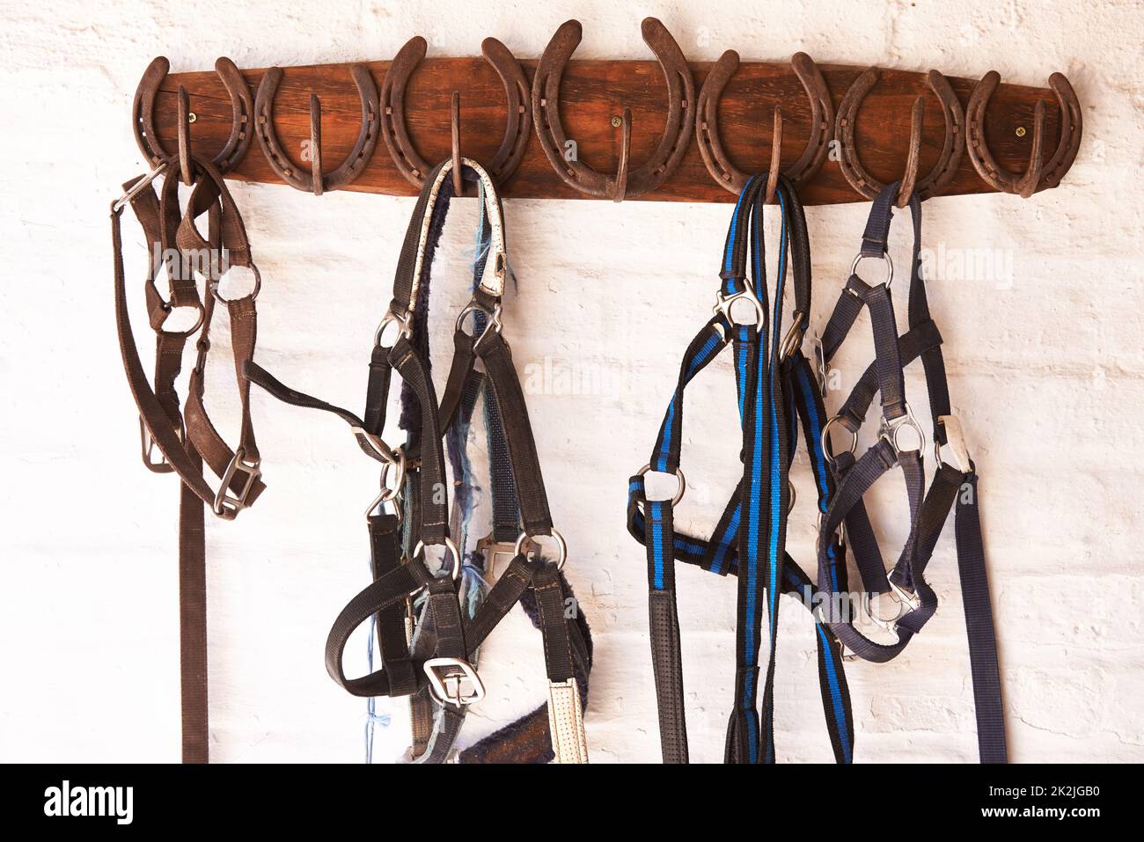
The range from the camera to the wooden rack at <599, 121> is 991 millimetres.
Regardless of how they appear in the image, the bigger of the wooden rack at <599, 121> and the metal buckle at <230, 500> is the wooden rack.
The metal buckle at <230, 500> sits 989 millimetres from the camera.
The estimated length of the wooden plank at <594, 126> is 827 millimetres.
